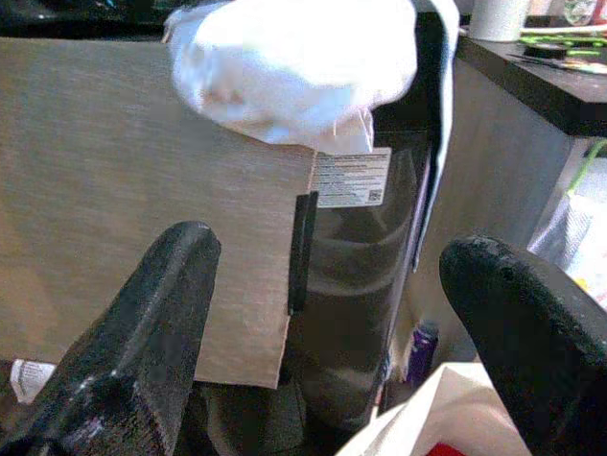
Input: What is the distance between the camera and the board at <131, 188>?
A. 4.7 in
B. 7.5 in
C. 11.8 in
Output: C. 11.8 in
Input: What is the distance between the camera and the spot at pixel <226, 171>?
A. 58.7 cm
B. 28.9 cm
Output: B. 28.9 cm
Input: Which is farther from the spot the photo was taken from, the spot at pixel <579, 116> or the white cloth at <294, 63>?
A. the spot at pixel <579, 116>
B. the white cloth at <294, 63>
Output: A. the spot at pixel <579, 116>
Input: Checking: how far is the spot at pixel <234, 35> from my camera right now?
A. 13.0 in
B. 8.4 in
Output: B. 8.4 in
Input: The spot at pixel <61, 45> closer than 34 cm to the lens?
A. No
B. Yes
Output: B. Yes
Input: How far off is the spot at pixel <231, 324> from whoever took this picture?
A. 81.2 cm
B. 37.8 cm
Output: B. 37.8 cm
